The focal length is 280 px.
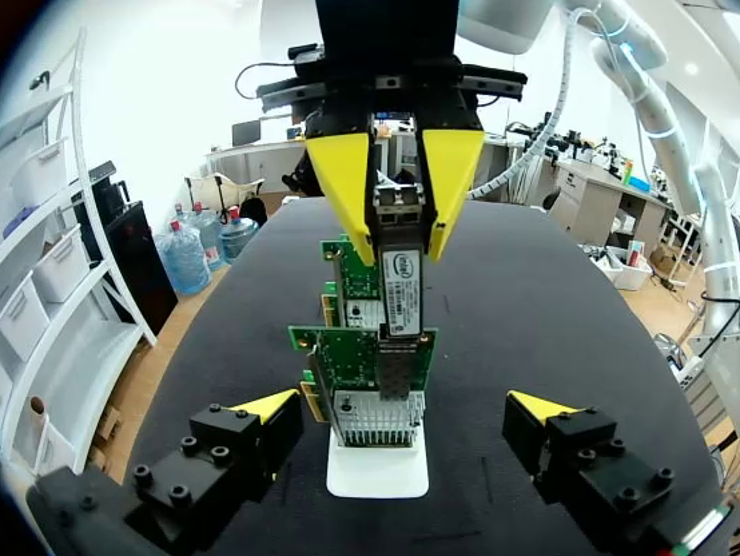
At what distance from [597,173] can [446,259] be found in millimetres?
2202

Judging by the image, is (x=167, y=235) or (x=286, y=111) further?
(x=286, y=111)

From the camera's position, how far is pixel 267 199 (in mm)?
2975

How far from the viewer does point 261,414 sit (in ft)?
0.265

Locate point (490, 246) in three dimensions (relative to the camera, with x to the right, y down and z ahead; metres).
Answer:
(0.221, -0.060, 0.482)

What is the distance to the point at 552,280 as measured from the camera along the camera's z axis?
396 millimetres

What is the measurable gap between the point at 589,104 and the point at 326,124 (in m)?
3.469

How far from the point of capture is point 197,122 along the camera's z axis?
1.936 metres

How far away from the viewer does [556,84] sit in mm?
1957

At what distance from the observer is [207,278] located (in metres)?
1.672

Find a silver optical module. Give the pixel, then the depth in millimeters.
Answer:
[401, 288], 106 millimeters

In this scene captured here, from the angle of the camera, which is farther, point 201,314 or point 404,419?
point 201,314

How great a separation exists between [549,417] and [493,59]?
3236 mm

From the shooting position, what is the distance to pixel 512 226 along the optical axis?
1.841 feet

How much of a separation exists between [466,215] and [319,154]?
0.542 m

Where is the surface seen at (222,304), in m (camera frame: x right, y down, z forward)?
(-0.216, 0.035, 0.369)

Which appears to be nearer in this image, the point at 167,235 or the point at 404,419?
the point at 404,419

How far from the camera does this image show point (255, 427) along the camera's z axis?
7.1 centimetres
